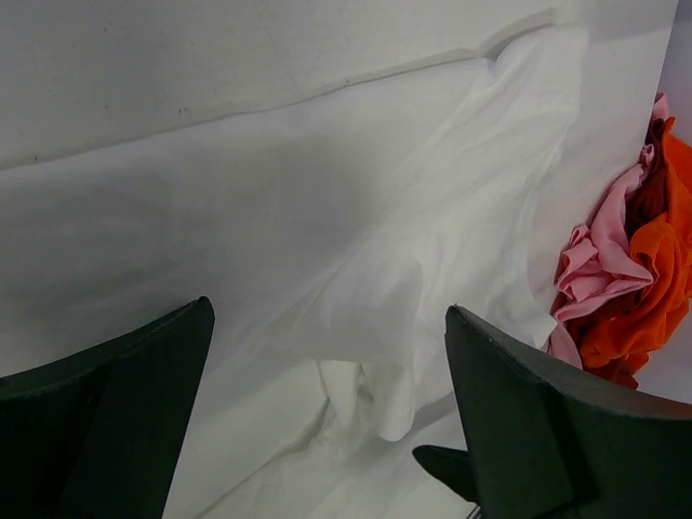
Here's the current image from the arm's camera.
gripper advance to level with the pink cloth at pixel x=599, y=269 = 0.173 meters
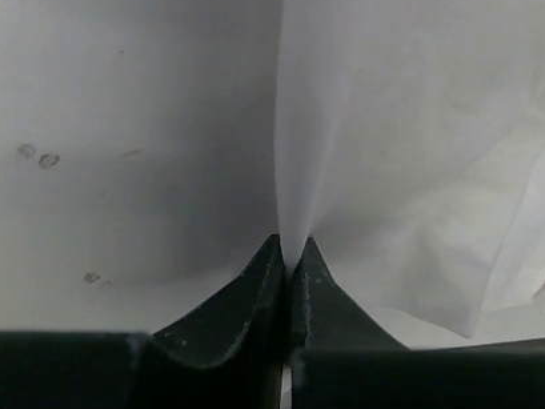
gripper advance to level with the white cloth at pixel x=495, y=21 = 0.046 meters
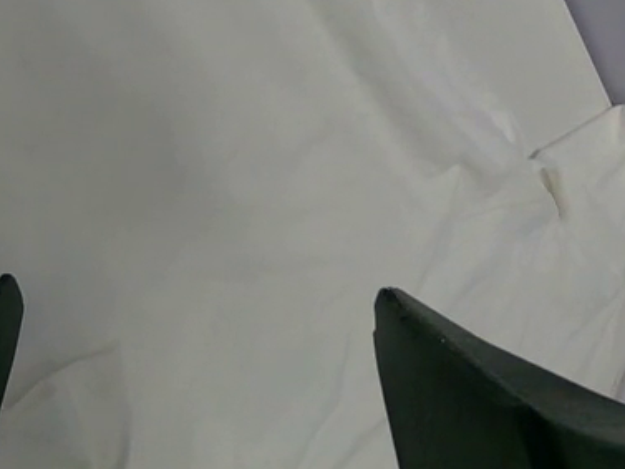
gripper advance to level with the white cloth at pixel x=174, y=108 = 0.162 meters
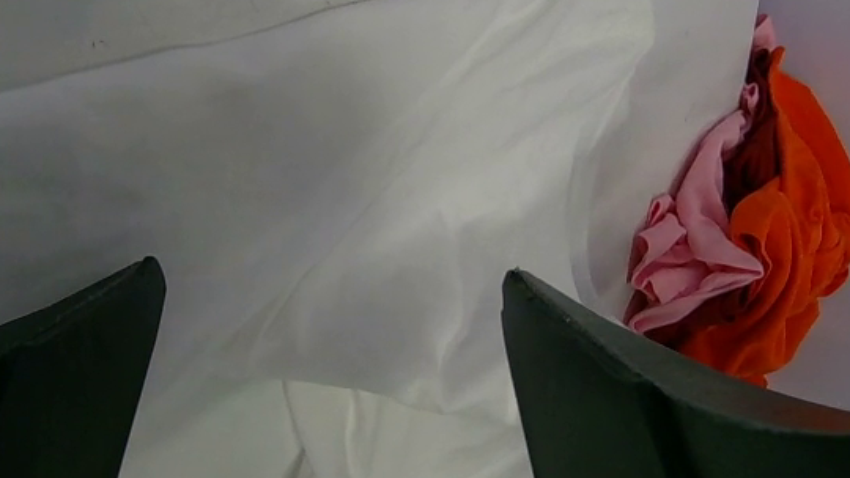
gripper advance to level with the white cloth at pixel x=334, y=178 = 0.051 meters
